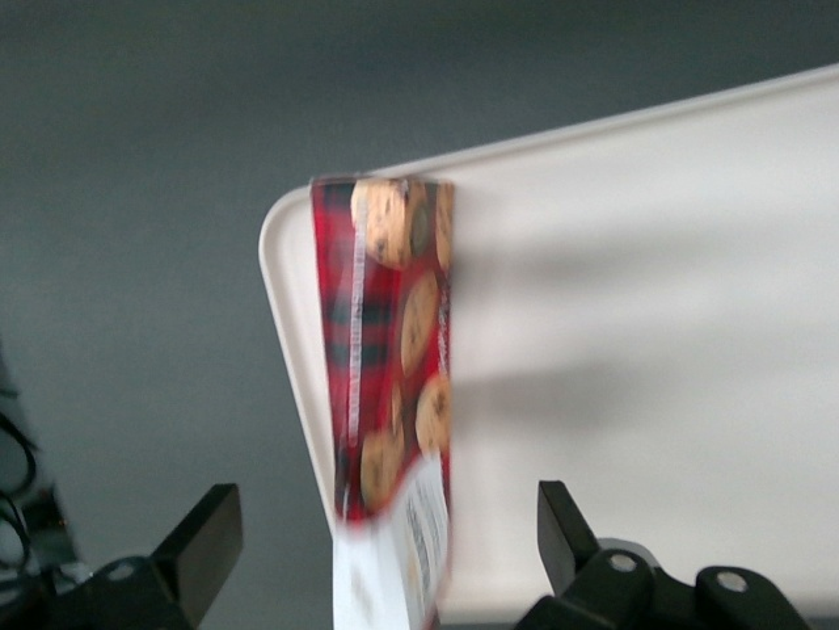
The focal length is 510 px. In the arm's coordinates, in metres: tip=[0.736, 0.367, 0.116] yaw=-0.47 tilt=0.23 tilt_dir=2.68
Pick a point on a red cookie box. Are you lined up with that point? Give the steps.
Red cookie box: at (391, 394)
Going straight down, the gripper lands at: (398, 464)
Offset right in the picture: about -0.005 m
Offset up in the picture: about 0.022 m
Picture right, in the arm's axes = (cos(yaw), sin(yaw)) = (cos(-0.47), sin(-0.47)) = (0.892, -0.453)
Picture up, in the arm's axes = (-sin(yaw), cos(yaw)) = (0.453, 0.892)
Move = offset right * picture right + offset up * picture up = -0.005 * (0.892, -0.453) + 0.022 * (0.453, 0.892) = (0.006, 0.022) m
Goal = tip + move = (0.736, 0.367) + (0.006, 0.022) = (0.742, 0.389) m
Distance to move = sqrt(0.006^2 + 0.022^2) = 0.023 m
Lined up (within 0.02 m)? 0.023 >= 0.02, so no
